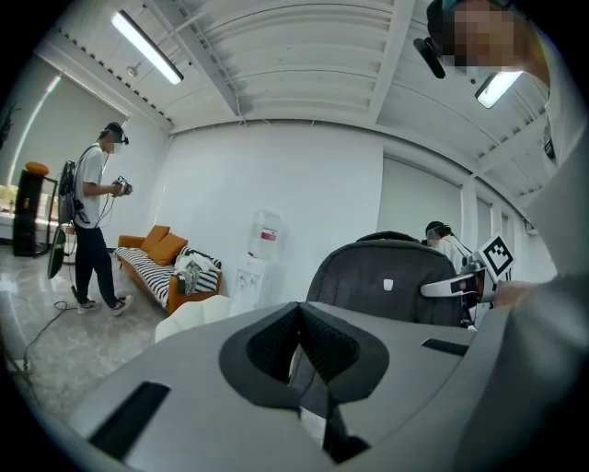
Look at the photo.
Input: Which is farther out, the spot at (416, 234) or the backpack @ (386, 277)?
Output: spot at (416, 234)
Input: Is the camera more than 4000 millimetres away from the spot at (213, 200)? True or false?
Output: False.
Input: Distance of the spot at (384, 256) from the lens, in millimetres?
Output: 256
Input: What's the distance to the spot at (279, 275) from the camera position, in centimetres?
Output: 145.5
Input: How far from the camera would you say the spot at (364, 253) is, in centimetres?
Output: 27.5
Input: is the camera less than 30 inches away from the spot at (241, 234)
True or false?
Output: False.
